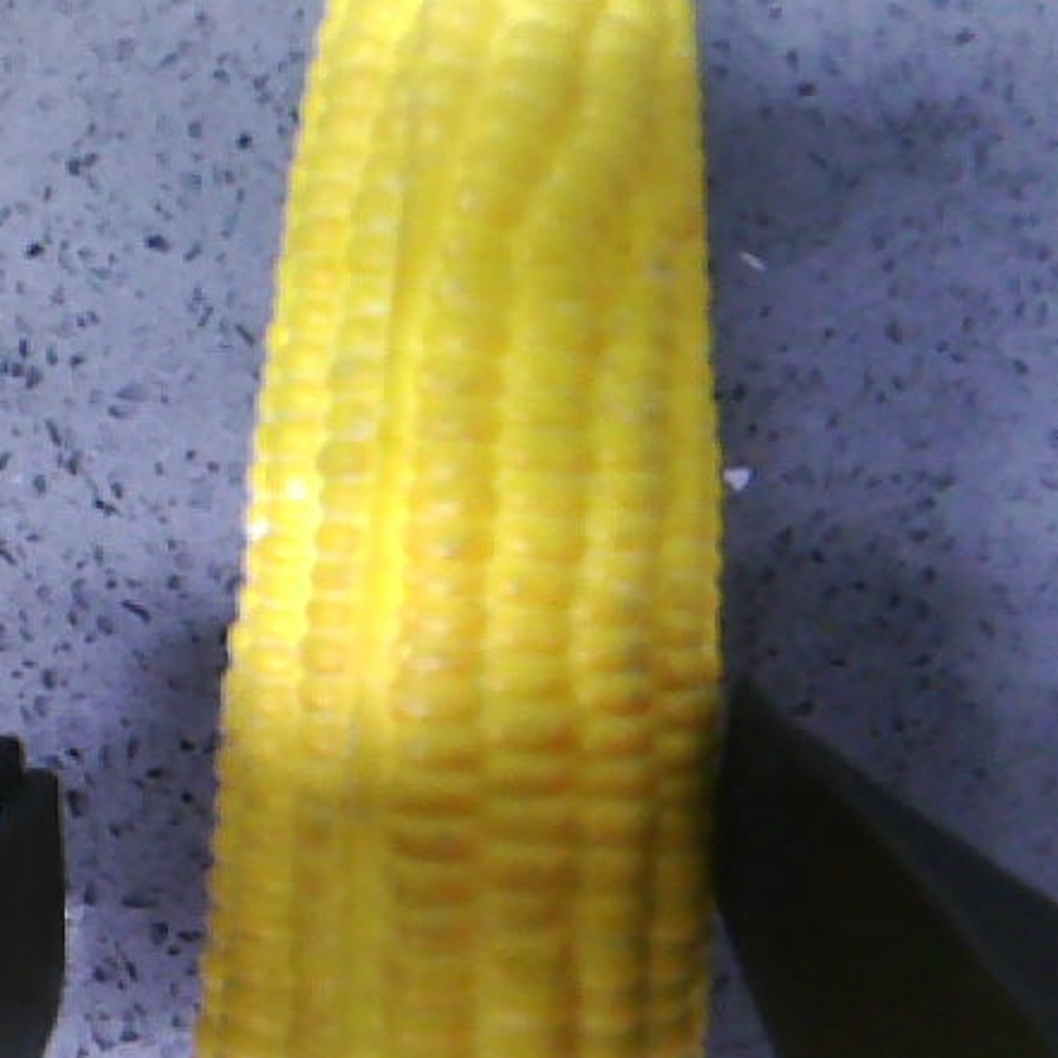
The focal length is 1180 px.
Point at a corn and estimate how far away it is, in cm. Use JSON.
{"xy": [457, 879], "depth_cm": 10.4}
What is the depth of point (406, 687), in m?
0.11
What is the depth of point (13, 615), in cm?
15.1
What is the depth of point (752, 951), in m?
0.11
